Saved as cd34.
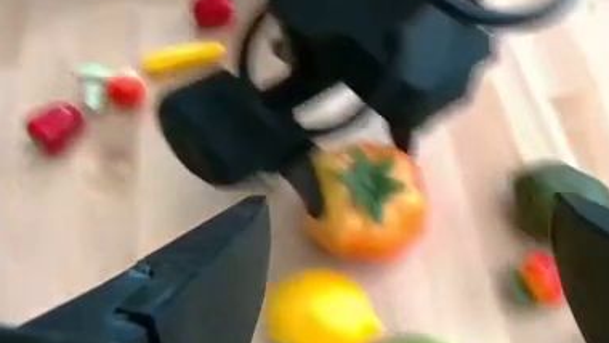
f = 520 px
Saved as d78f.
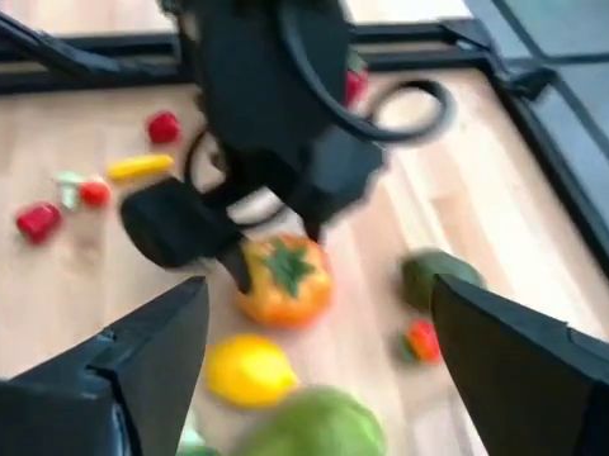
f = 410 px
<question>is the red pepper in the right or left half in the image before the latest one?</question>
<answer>Left</answer>
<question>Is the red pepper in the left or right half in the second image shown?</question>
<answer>Left</answer>
